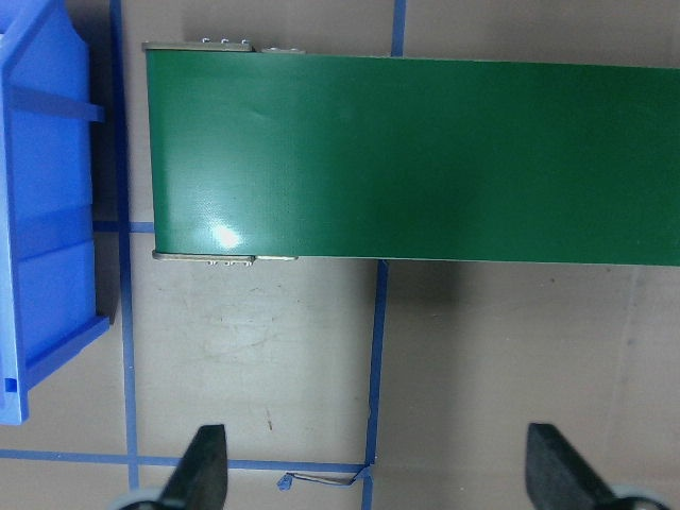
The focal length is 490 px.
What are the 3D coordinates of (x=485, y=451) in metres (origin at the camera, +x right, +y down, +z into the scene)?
(0.144, 0.197, 0.500)

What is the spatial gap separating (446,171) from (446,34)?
0.133 metres

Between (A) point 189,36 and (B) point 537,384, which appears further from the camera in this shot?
(B) point 537,384

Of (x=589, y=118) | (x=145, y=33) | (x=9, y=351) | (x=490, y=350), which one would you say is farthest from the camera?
(x=490, y=350)

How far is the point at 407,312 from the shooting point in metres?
0.470

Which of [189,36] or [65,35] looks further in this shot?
[189,36]

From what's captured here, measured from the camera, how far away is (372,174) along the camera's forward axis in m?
0.377

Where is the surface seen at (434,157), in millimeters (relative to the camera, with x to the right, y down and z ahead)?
(69, -75, 374)

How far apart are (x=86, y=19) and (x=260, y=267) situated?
0.844ft

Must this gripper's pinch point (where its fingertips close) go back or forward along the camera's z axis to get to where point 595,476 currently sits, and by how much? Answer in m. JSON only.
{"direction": "back", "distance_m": 0.045}

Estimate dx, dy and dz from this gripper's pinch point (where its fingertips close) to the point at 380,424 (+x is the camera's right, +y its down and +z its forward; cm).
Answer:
(2.6, 11.0, 33.3)

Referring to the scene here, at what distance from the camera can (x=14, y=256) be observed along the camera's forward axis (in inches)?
12.65

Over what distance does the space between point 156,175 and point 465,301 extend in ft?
0.964

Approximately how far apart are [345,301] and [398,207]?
0.409 ft

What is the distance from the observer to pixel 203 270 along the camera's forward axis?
46.0cm

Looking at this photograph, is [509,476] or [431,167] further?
[509,476]

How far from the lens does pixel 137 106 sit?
16.96 inches

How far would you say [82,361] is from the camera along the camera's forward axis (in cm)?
47.7

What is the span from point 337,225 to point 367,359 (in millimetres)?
159

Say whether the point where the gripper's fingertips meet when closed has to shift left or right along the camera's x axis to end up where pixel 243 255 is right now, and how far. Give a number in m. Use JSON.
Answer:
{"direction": "left", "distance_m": 0.090}

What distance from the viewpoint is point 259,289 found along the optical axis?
46.4 centimetres

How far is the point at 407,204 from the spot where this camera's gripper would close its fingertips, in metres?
0.244

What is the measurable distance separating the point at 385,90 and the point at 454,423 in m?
0.327

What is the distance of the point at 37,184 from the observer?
35.3 centimetres

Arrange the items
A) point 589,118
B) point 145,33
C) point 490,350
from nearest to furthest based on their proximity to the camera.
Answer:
point 589,118, point 145,33, point 490,350

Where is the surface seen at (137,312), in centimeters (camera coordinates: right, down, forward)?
(-19.5, 5.3, 46.8)

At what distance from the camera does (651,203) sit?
14.93 inches
